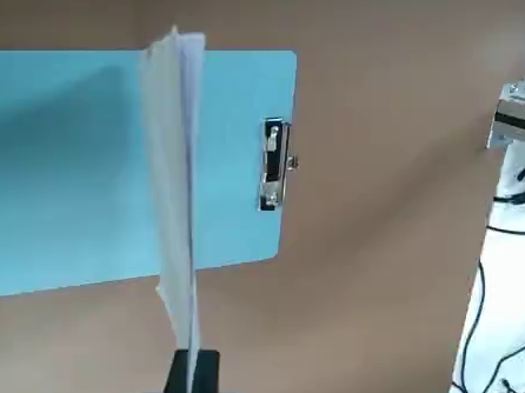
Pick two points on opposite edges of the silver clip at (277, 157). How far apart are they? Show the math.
Physical size ≈ 9.7 cm
Endpoints: (275, 209), (280, 118)
Size in pixels = √((280 - 275)² + (209 - 118)²) = 91 px
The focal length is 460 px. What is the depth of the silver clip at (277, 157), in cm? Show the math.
Depth = focal length · physical size / size in pixels = 460 · 9.7 / 91 = 49.0 cm
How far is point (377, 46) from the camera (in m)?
0.449
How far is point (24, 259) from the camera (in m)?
0.431
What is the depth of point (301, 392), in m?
0.645
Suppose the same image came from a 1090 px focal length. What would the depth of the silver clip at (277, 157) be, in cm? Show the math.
Depth = focal length · physical size / size in pixels = 1090 · 9.7 / 91 = 116.2 cm
